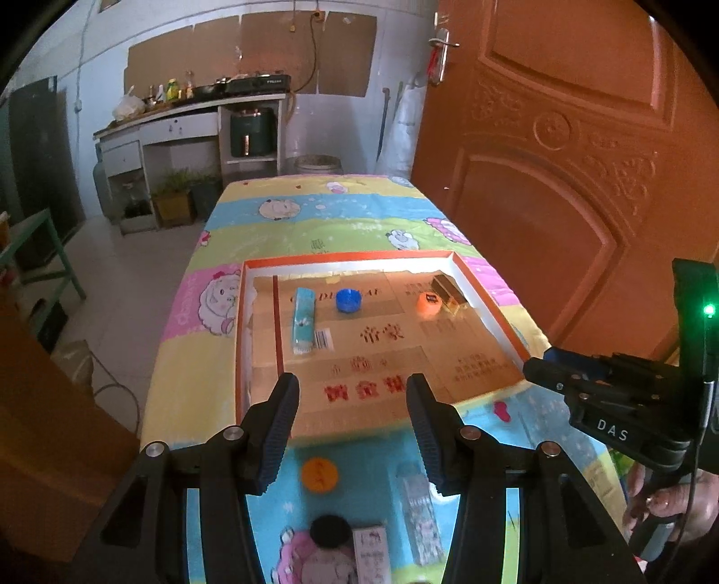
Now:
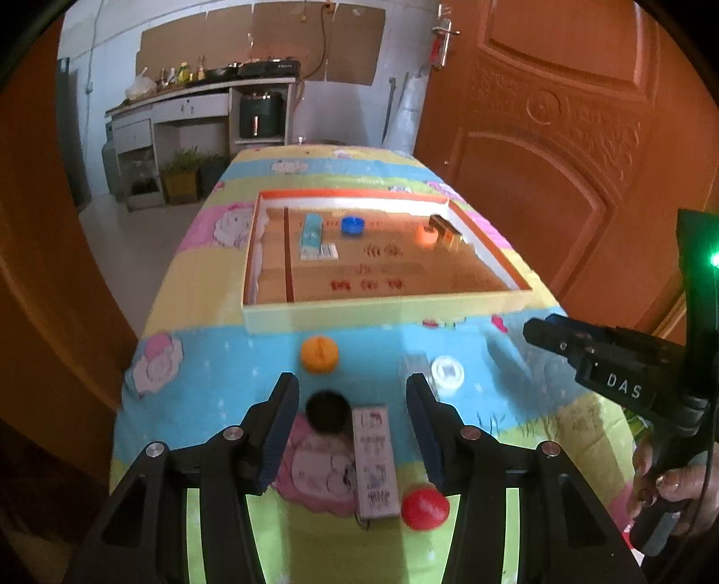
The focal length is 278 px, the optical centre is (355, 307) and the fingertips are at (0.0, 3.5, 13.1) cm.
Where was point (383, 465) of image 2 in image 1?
[381, 574]
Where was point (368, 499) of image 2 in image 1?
out of view
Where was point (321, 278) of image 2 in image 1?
[315, 382]
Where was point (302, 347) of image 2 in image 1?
[301, 473]
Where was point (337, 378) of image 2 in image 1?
[338, 499]
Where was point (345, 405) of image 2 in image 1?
[346, 525]
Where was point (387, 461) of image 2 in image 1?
[385, 571]
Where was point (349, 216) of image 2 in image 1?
[344, 287]
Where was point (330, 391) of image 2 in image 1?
[331, 513]
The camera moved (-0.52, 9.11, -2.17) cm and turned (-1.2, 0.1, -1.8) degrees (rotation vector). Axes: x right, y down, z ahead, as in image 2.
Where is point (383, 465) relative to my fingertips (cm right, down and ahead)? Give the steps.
Same point in image 1: (381, 574)
Lens distortion: too large to triangulate
Depth ≈ 15.4 cm
Right of the camera ≈ 1.8 cm
Down from the camera ≈ 10.0 cm
From the fingertips = (right, down, depth) - fingertips = (1.8, 10.0, 15.4) - (0.0, 3.5, 13.1) = (1.8, 6.5, 2.3) cm
Would the fingertips close on that exact spot? no
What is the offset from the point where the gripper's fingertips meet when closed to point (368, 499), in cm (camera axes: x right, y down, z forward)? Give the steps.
Same point in image 1: out of view, so can't triangulate
Depth ≈ 13.8 cm
Right of the camera ≈ 0.8 cm
Down from the camera ≈ 11.6 cm
From the fingertips = (right, down, depth) - fingertips = (0.8, 11.6, 13.8) - (0.0, 3.5, 13.1) = (0.8, 8.1, 0.7) cm
Would the fingertips close on that exact spot? no
